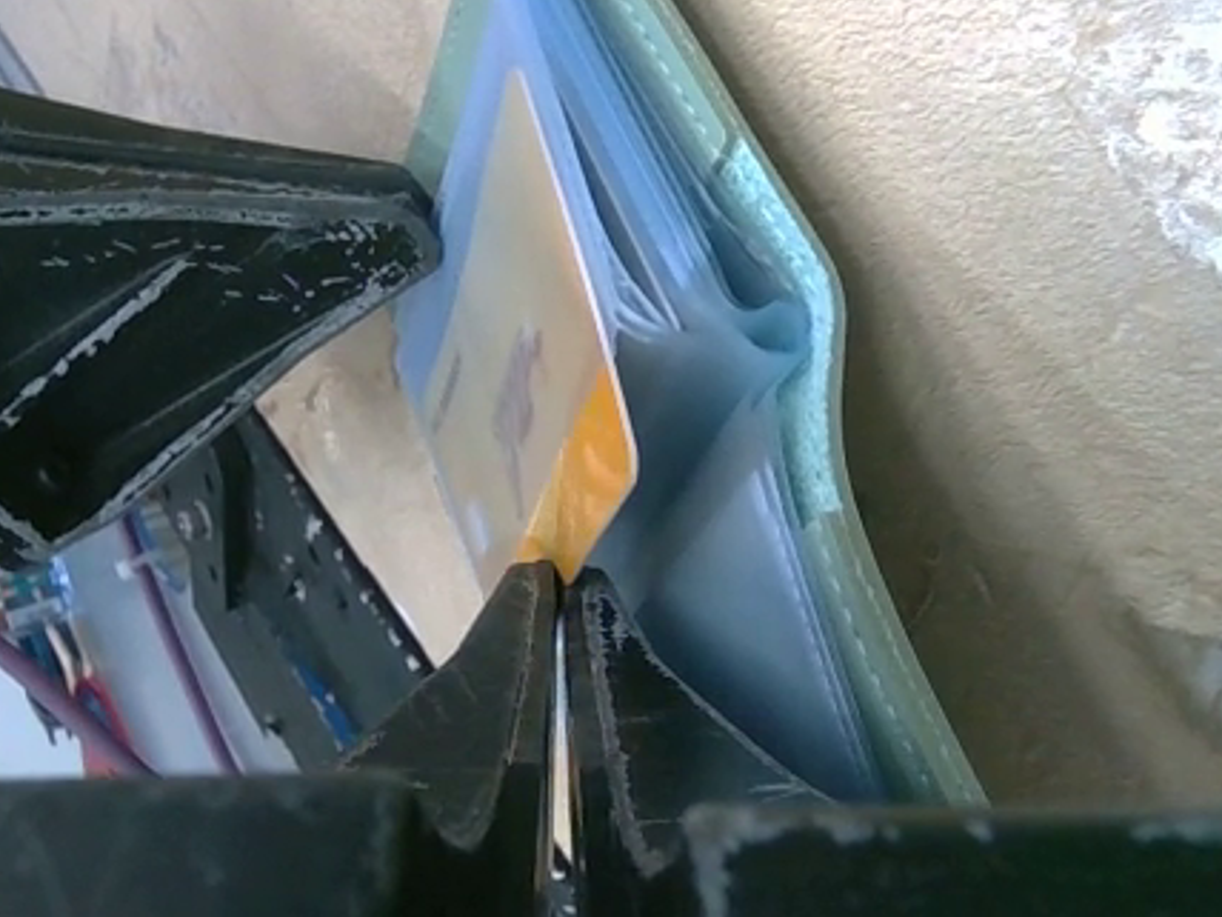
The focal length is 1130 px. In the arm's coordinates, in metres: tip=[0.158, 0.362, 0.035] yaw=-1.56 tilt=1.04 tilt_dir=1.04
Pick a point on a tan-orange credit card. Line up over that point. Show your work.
Tan-orange credit card: at (529, 429)
Where the gripper would land: (695, 543)
Offset right in the picture ≈ -0.013 m
Offset up in the picture ≈ 0.018 m
Picture right, in the arm's axes = (cos(yaw), sin(yaw)) = (cos(-1.56), sin(-1.56)) = (0.011, -1.000)
Picture up, in the arm's axes = (-sin(yaw), cos(yaw)) = (1.000, 0.011)
Move = offset right · picture right + offset up · picture up = -0.013 · (0.011, -1.000) + 0.018 · (1.000, 0.011) = (0.018, 0.013) m
Target = tip + move = (0.158, 0.362) + (0.018, 0.013) = (0.176, 0.375) m
Distance to move = √(0.018² + 0.013²) = 0.022 m
Lined up to begin with (within 0.02 m)? 0.022 ≥ 0.02, so no
